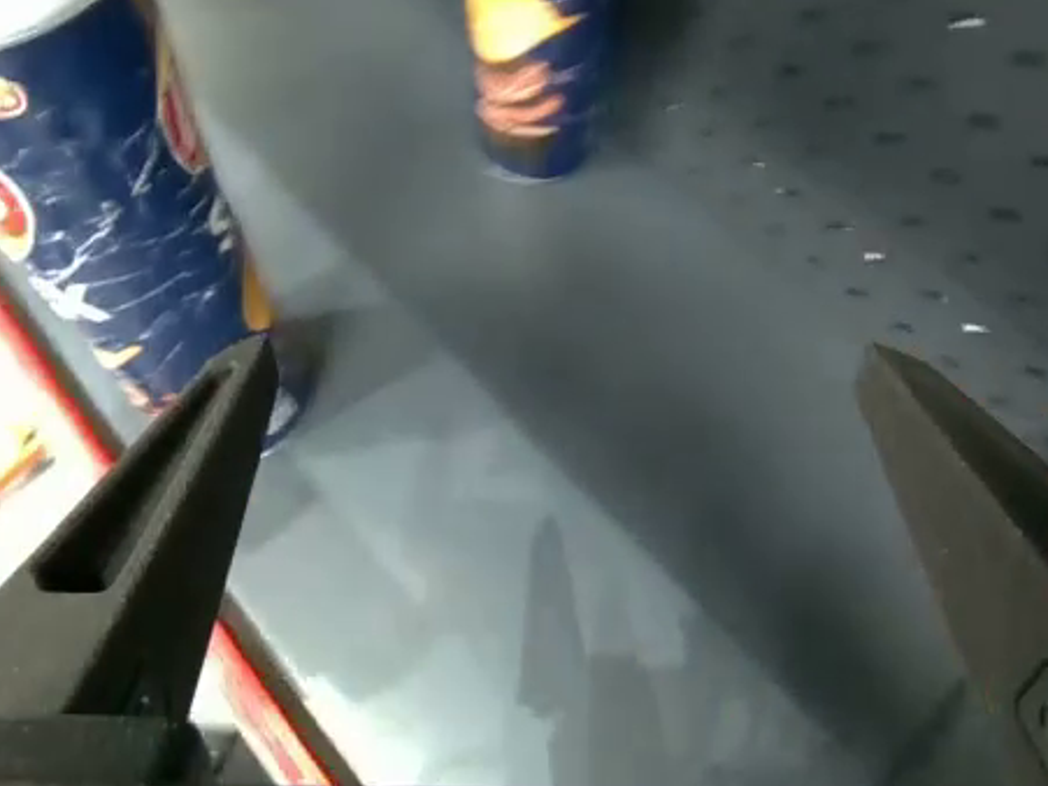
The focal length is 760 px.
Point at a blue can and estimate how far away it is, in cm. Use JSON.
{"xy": [537, 12], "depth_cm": 31.8}
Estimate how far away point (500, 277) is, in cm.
37.8
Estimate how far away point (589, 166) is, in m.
0.413
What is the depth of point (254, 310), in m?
0.258
